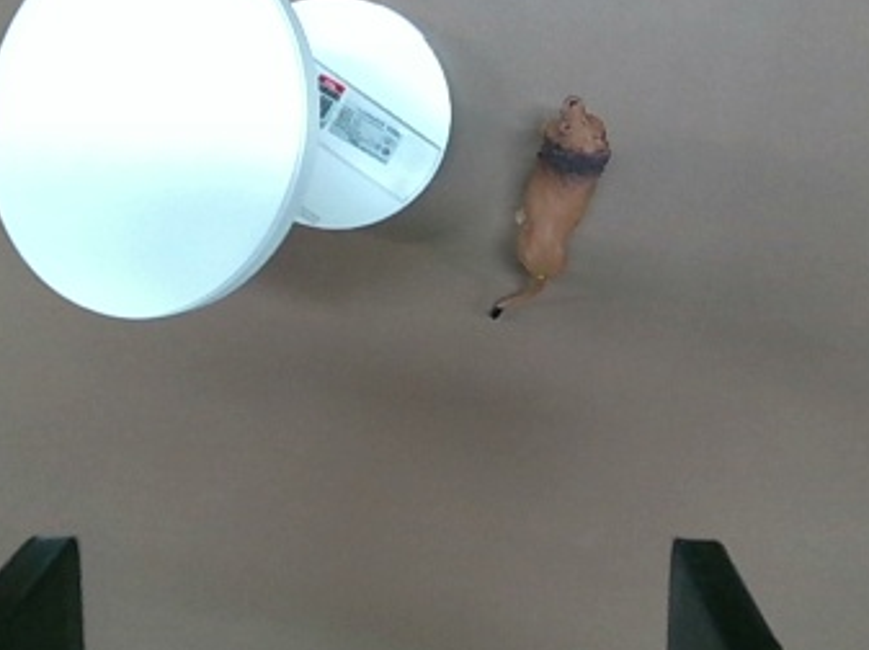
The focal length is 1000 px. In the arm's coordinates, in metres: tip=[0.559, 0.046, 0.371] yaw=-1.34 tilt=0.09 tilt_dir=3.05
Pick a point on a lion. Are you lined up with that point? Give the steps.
Lion: at (555, 210)
Spot straight below the gripper: (442, 175)
Offset right in the image ≈ 0.056 m
Offset up in the image ≈ -0.009 m
Image right, in the arm's axes = (cos(yaw), sin(yaw)) = (cos(-1.34), sin(-1.34)) = (0.229, -0.973)
Image up, in the arm's axes = (-sin(yaw), cos(yaw)) = (0.973, 0.229)
Move = offset right * image right + offset up * image up = 0.056 * (0.229, -0.973) + (-0.009) * (0.973, 0.229) = (0.004, -0.057) m
Goal = tip + move = (0.559, 0.046) + (0.004, -0.057) = (0.563, -0.011) m
Length of the move = sqrt(0.004^2 + (-0.057)^2) = 0.057 m
Lined up (within 0.02 m)? 0.057 >= 0.02, so no
